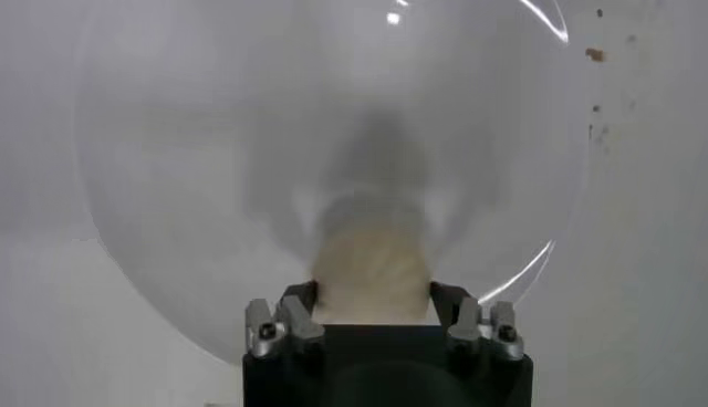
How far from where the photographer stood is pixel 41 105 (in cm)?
22.4

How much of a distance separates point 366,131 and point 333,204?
0.053m

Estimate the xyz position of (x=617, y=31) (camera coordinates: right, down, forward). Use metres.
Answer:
(0.188, -0.126, 0.260)

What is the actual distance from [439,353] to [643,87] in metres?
0.260

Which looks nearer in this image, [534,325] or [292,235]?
[292,235]

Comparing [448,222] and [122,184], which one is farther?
[448,222]

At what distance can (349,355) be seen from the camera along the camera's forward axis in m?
0.145

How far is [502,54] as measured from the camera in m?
0.238

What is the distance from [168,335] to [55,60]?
0.189 metres

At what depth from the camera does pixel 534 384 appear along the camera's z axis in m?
0.268

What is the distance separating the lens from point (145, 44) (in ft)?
0.698

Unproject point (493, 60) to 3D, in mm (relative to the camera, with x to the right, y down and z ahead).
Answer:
(90, -96, 240)

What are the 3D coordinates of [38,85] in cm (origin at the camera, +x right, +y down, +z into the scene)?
(-19.9, -7.4, 22.3)

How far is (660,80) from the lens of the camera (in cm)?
26.8

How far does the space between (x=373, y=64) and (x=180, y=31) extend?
0.393ft

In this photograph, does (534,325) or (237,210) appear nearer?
(237,210)

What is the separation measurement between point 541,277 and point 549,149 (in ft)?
0.306

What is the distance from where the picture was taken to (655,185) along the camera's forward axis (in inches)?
10.77

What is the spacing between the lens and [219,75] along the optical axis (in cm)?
22.7

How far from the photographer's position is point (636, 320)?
0.284m

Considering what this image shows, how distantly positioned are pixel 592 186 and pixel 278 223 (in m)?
0.227
